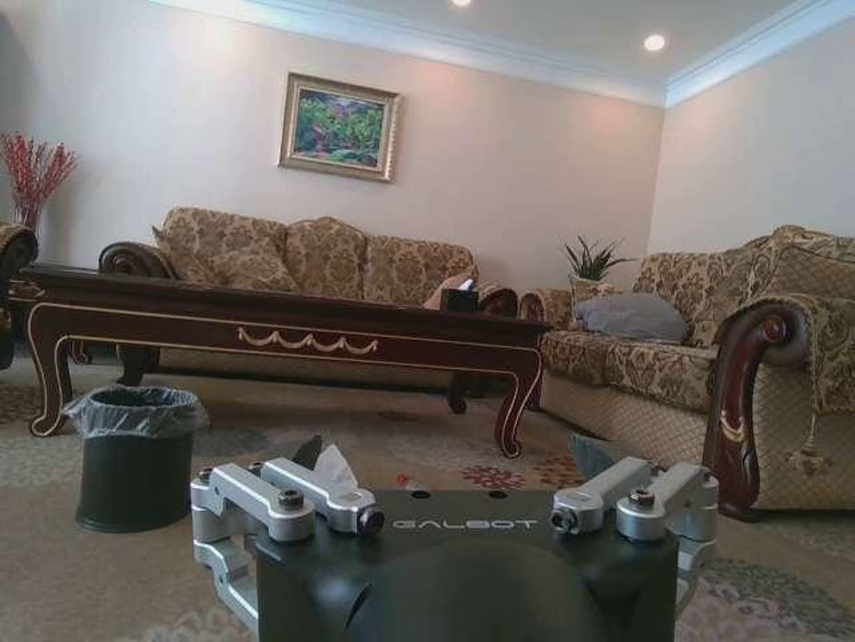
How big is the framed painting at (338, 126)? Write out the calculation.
Actual size ≈ 77.7 cm
Edges: (285, 119), (395, 135)
Apparent size = √((395 − 285)² + (135 − 119)²) = 111 px
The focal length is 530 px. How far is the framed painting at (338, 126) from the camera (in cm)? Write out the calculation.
Depth = focal length × actual size ÷ apparent size = 530 × 77.7 ÷ 111 = 371.0 cm
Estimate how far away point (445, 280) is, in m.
3.59
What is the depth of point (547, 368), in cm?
271.3
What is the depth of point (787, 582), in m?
1.17
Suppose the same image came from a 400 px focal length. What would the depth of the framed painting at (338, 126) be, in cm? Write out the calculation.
Depth = focal length × actual size ÷ apparent size = 400 × 77.7 ÷ 111 = 280.0 cm
